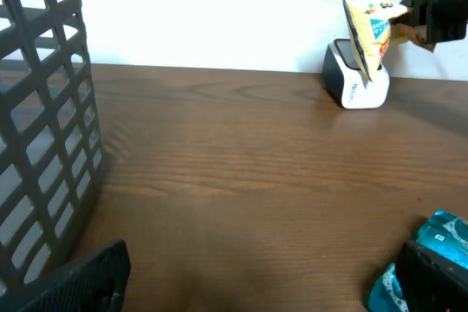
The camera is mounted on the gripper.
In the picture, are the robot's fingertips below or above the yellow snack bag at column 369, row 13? below
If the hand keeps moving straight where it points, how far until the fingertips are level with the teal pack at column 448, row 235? approx. 9.2 cm
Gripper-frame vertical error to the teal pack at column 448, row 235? 7.4 cm down
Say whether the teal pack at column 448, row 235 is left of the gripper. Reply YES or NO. NO
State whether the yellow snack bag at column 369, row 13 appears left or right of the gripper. right
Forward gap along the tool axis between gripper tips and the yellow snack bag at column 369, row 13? approx. 35.4 cm
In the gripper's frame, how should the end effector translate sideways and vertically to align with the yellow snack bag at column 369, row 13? 14.7 cm to the right, 8.0 cm up
